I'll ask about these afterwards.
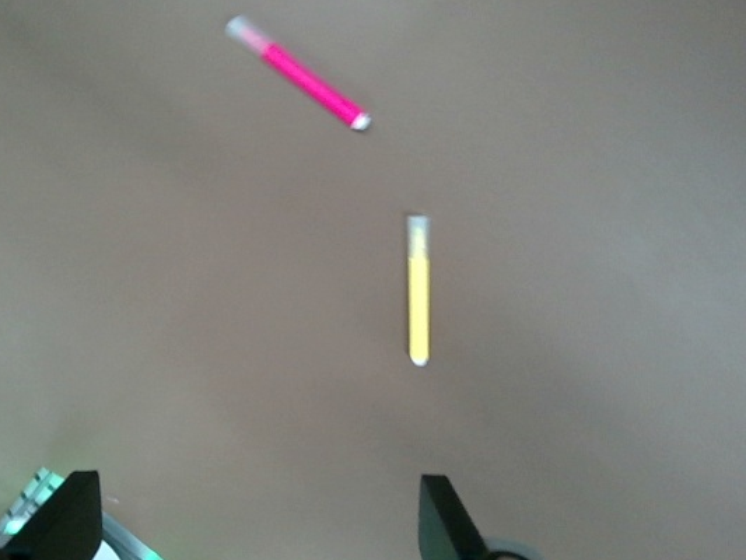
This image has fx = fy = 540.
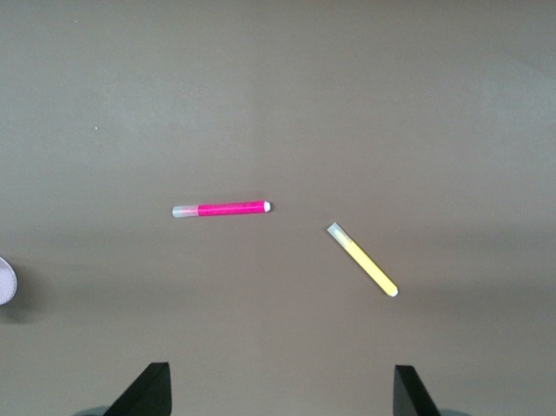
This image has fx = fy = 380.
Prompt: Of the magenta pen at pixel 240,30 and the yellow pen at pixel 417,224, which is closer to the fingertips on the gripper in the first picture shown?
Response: yellow pen

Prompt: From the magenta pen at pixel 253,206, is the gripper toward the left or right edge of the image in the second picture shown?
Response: right

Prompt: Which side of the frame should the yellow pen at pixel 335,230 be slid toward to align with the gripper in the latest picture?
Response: left

